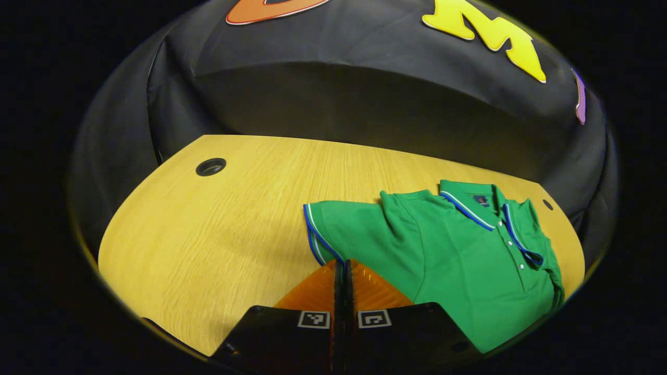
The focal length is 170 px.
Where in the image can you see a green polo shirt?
[458,261]

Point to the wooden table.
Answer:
(208,234)

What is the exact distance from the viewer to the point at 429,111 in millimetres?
247
